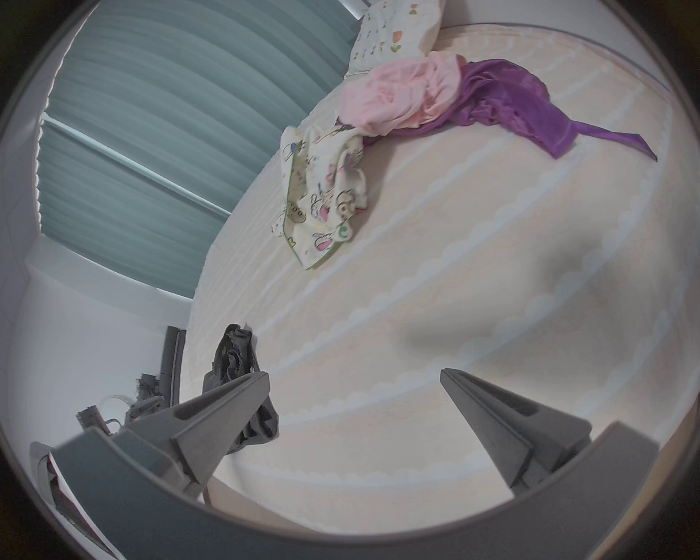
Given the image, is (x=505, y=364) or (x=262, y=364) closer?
(x=505, y=364)

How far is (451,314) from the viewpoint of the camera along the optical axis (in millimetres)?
138

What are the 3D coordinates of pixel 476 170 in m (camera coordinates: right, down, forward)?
(0.133, -0.116, 0.158)

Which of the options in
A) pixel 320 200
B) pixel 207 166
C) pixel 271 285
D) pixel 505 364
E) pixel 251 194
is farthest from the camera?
pixel 207 166

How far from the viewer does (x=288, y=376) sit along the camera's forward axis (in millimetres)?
235

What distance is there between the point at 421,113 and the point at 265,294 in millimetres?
388

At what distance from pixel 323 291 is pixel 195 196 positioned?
69.95 inches

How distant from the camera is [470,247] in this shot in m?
0.144

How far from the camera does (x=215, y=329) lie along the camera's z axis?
20.77 inches

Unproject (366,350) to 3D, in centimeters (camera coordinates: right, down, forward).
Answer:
(1.6, 6.7, 17.6)

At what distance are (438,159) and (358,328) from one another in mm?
220

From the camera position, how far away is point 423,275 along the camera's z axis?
6.49 inches

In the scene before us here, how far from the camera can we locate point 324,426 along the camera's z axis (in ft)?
0.567

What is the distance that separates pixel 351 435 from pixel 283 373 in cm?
13.2

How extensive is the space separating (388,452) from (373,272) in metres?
0.173

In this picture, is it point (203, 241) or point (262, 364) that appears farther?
point (203, 241)

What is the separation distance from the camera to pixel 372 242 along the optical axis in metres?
0.218

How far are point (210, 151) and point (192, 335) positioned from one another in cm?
129.8

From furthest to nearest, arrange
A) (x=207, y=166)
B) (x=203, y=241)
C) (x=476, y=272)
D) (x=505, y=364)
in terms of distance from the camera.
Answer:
1. (x=203, y=241)
2. (x=207, y=166)
3. (x=476, y=272)
4. (x=505, y=364)

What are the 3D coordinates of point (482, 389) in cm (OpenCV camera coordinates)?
(5.2, 4.2, 5.8)

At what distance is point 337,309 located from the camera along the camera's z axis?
21.8cm

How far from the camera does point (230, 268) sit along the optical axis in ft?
2.041

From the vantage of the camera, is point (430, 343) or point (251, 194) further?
point (251, 194)
